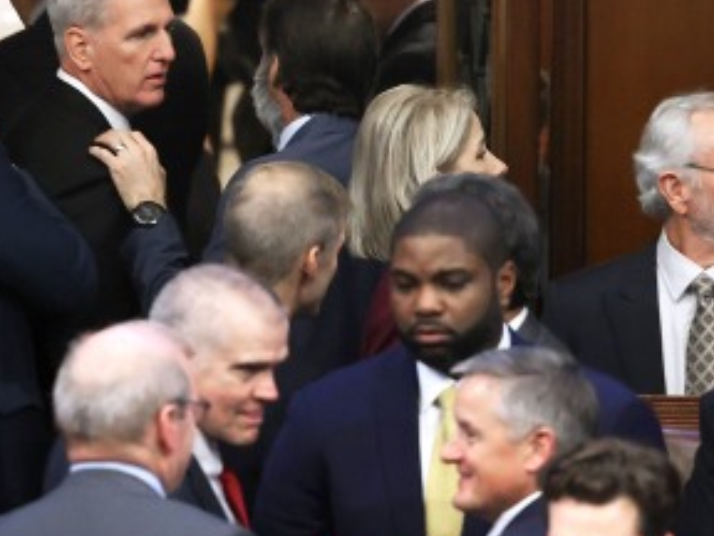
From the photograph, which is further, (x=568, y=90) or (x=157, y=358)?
(x=568, y=90)

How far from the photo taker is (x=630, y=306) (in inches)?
670

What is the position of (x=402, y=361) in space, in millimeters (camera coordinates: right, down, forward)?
(88, 178, 14803)

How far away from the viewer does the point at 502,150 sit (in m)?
20.1

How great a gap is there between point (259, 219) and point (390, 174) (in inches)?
37.1

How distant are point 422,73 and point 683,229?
4144mm

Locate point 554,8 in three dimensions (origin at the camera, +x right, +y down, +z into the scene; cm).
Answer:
(51, -67, 1991)

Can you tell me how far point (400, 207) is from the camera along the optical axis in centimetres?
1659

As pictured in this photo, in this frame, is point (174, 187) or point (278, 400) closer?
point (278, 400)

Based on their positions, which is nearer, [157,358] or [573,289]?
[157,358]

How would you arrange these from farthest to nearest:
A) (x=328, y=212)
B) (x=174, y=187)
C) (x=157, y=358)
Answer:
(x=174, y=187), (x=328, y=212), (x=157, y=358)

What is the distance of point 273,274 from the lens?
15735 mm

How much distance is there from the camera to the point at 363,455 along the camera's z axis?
14.6 metres

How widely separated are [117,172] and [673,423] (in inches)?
67.0

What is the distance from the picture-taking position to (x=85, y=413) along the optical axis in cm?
1306

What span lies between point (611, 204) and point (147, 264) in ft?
9.58

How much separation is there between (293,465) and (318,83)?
2979 mm

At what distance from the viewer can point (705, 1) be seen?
1970cm

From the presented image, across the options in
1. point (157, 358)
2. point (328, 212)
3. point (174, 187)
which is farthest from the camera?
point (174, 187)

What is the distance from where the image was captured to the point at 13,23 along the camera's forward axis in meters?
33.4

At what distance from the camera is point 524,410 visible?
13.4 m

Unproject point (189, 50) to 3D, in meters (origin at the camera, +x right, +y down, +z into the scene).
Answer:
(-0.42, -0.55, 19.50)

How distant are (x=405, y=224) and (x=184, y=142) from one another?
435cm
